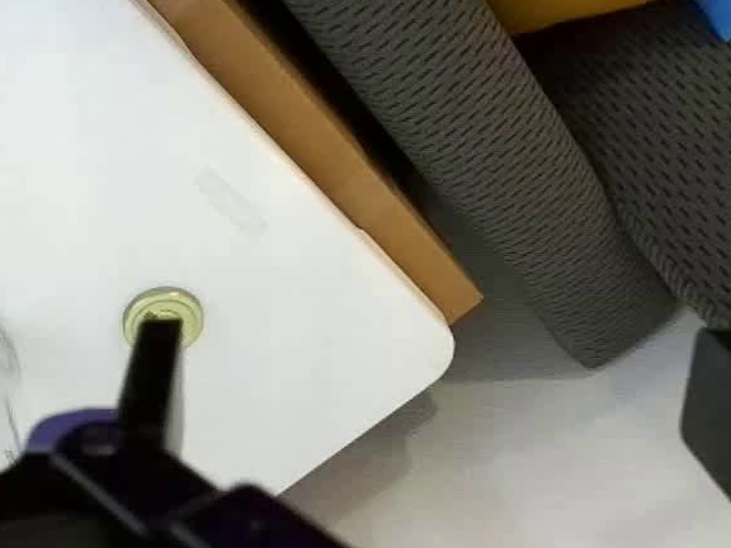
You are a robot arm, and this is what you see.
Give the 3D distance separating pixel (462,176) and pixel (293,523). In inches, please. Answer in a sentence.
From pixel (462,176) to pixel (293,523) it is 30.0 inches.
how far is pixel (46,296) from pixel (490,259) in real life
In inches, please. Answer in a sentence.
The distance from pixel (490,259) to pixel (46,296) is 19.6 inches.
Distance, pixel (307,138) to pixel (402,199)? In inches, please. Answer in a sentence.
The direct distance between pixel (307,138) and pixel (402,199) works out to 4.6 inches.
